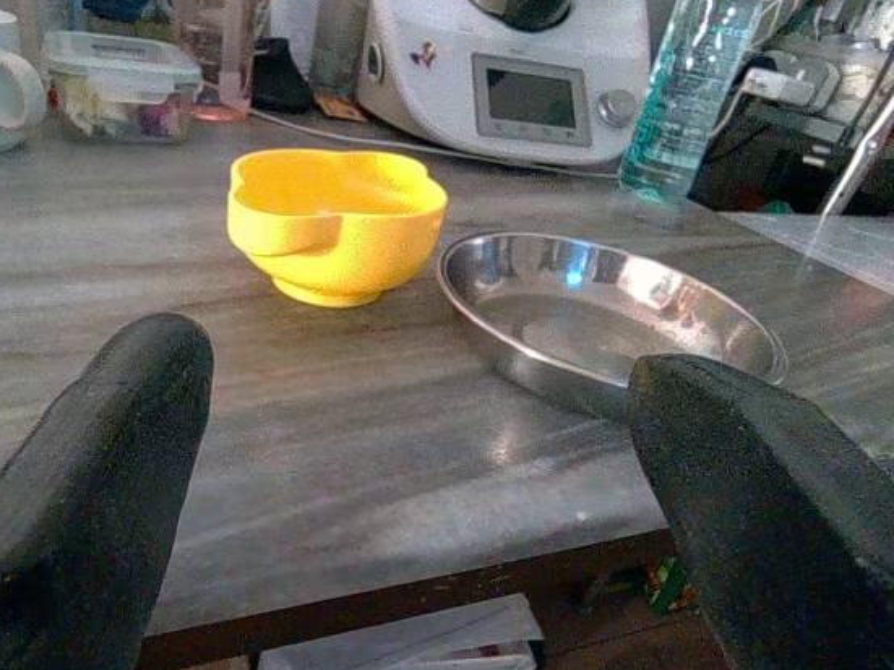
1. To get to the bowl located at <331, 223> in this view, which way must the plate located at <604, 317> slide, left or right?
left
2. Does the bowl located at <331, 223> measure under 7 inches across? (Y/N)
Y
